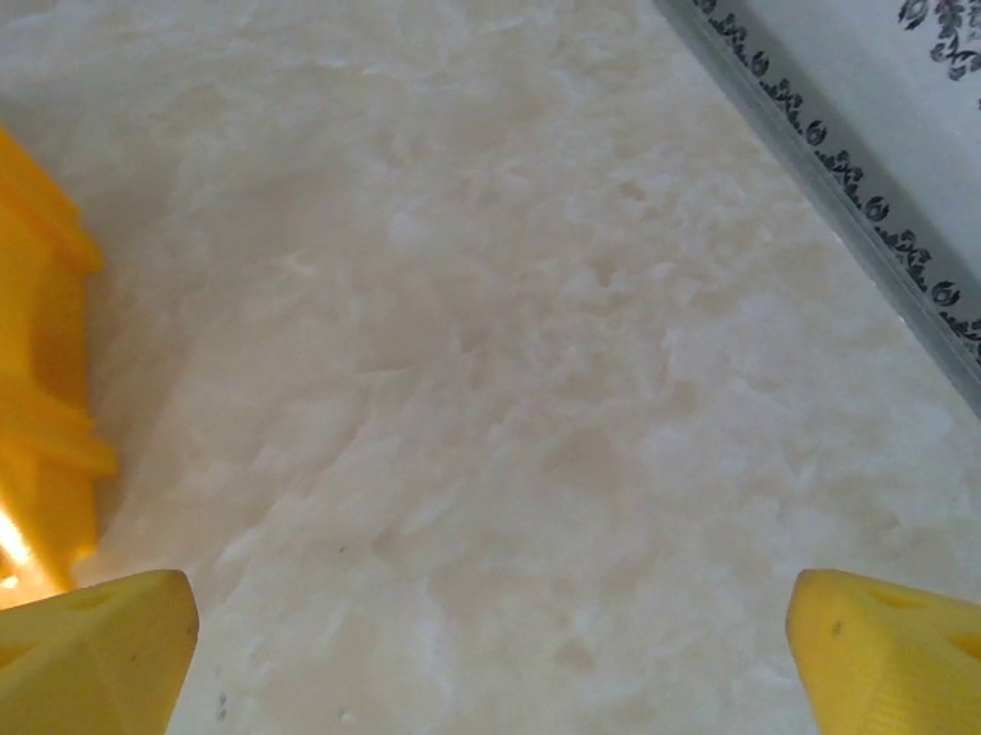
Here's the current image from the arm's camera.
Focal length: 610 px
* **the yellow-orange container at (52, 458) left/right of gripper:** left
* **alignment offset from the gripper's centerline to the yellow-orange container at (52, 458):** left by 13.5 cm, down by 3.1 cm
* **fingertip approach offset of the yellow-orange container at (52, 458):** 8.6 cm
